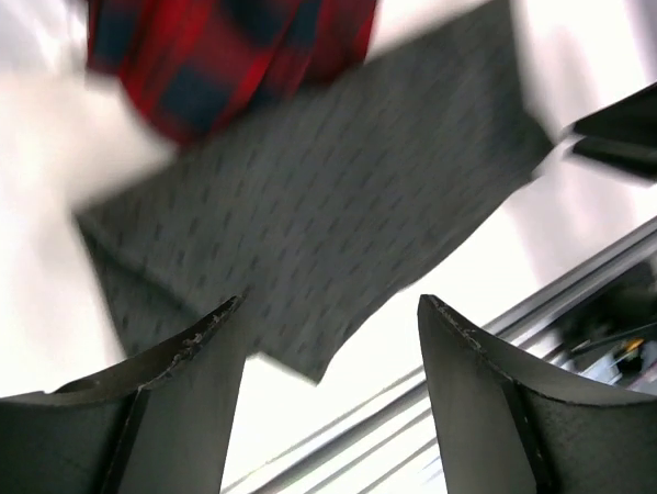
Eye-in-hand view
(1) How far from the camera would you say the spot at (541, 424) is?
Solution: 0.060 m
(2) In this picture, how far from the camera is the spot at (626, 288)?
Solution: 0.519 m
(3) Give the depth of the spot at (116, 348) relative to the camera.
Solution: 0.313 m
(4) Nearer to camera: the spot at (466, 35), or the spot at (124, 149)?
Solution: the spot at (124, 149)
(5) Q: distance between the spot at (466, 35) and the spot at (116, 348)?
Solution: 0.409 m
